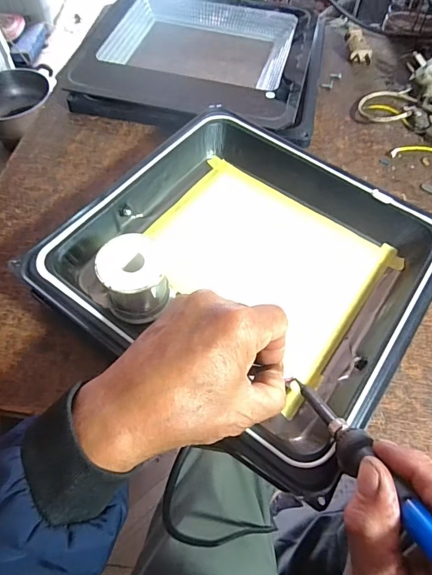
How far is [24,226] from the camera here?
363 mm

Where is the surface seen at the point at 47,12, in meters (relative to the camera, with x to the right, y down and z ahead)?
(-0.846, -1.384, 1.940)

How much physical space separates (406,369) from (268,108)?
0.974 feet

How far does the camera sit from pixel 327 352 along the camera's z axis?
0.307 meters

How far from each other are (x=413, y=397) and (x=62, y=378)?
0.874 ft

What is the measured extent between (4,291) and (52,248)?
0.064 meters

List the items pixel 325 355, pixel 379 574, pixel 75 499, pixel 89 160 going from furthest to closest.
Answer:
pixel 89 160, pixel 325 355, pixel 75 499, pixel 379 574

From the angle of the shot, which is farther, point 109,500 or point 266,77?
point 266,77

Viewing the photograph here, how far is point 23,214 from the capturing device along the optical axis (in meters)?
0.369

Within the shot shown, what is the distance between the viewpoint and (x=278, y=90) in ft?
1.428

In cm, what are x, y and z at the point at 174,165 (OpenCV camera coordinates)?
(-4.1, -11.8, 37.7)

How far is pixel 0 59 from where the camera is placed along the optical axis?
1580 millimetres

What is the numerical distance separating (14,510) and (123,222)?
0.234m

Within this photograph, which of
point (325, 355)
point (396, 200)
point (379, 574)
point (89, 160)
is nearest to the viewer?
point (379, 574)

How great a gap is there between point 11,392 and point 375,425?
0.884 ft

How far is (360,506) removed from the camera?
0.597 feet

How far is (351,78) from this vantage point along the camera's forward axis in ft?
1.635

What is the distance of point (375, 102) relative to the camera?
1.545 feet

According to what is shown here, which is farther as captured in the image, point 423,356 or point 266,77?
point 266,77

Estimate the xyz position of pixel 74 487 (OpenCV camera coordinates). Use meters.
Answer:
(-0.070, 0.099, 0.193)

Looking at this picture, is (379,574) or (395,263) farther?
(395,263)

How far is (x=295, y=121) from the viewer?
1.381 ft

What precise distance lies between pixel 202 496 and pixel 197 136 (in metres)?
0.453
